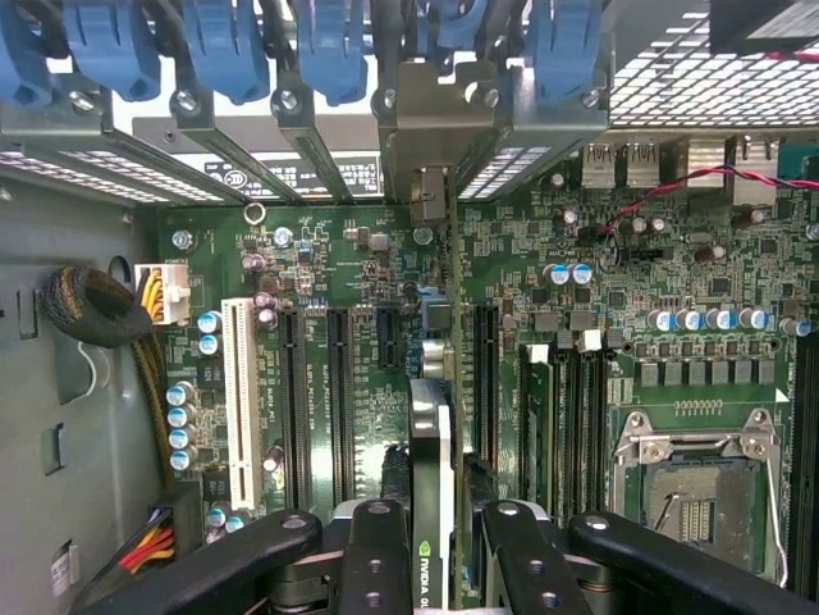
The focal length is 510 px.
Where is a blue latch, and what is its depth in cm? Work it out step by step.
Position in the image: (230, 51)
Opposite edges: (192, 57), (261, 40)
Size in the image = √((261 − 192)² + (57 − 40)²) = 71 px
Actual size ≈ 1.2 cm
Depth = focal length × actual size / size in the image = 510 × 1.2 / 71 = 8.6 cm
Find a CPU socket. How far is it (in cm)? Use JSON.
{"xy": [691, 474], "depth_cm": 22.2}
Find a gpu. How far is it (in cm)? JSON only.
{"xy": [435, 434], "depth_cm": 14.2}
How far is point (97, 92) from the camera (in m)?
0.098
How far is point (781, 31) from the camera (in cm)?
8.0
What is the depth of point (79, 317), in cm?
14.8
